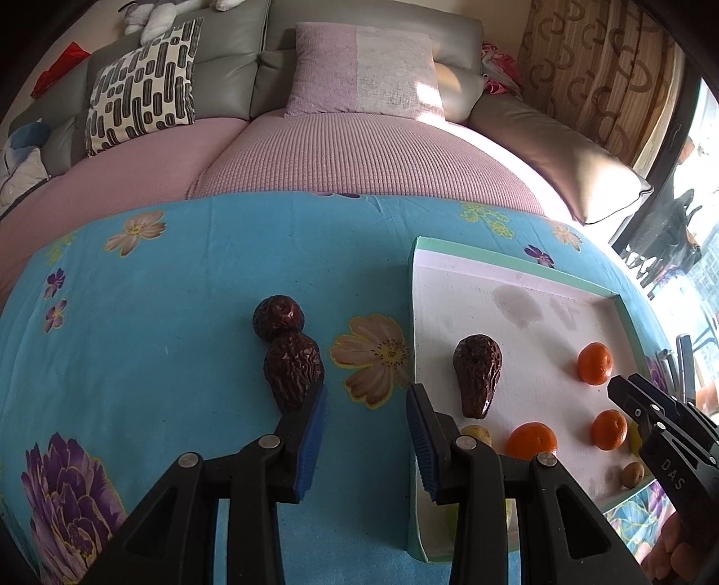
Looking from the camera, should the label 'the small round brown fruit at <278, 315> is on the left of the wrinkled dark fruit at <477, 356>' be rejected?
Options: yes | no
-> no
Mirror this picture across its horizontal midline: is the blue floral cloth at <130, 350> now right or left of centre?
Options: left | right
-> left
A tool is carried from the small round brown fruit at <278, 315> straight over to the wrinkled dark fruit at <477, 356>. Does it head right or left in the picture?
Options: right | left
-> right
